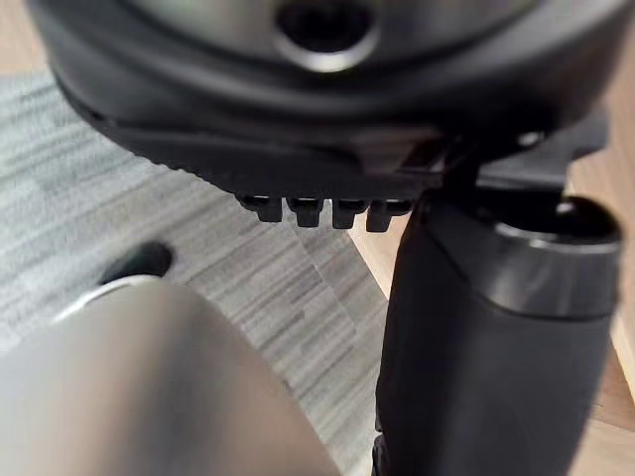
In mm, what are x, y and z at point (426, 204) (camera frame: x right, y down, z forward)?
(17, -9, 52)

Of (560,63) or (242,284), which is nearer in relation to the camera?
(560,63)

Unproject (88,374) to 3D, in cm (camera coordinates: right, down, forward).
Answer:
(-9.5, 4.7, 11.6)

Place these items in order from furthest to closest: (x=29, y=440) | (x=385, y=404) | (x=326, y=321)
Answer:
(x=326, y=321), (x=29, y=440), (x=385, y=404)

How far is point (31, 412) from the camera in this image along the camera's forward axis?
98 millimetres

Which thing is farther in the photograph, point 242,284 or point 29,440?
point 242,284

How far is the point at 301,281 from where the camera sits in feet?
2.177

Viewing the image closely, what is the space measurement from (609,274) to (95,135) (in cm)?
67.8

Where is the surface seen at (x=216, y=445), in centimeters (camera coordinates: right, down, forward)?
(-4.1, 6.9, 10.7)

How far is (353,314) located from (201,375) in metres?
0.592

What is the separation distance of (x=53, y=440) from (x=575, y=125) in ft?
0.505

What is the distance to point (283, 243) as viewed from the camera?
0.647 metres

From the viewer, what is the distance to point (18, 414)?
3.86 inches

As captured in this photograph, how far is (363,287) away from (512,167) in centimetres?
69.7

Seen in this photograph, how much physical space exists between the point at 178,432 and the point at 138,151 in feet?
0.320

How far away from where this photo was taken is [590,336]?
0.136ft

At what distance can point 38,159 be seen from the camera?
0.475m

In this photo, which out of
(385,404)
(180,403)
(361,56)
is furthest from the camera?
(180,403)

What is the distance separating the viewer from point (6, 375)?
0.385 ft

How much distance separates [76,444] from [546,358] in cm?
12.7

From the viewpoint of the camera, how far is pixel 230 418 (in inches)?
4.95

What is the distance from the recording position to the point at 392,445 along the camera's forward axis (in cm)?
6.2

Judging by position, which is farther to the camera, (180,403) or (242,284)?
(242,284)
